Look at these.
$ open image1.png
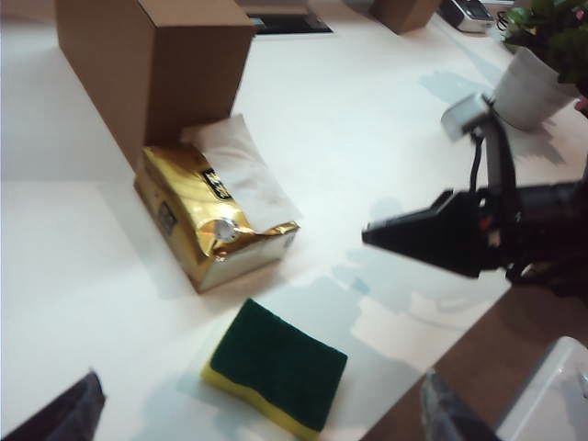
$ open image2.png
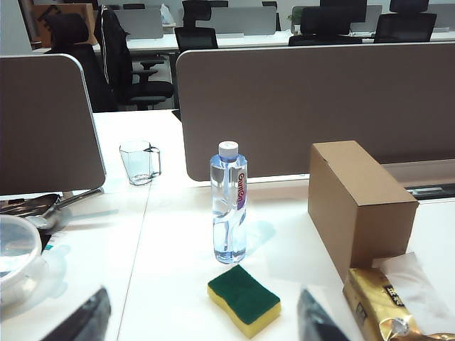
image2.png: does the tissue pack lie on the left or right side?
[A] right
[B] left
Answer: A
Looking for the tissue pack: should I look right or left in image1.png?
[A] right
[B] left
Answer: B
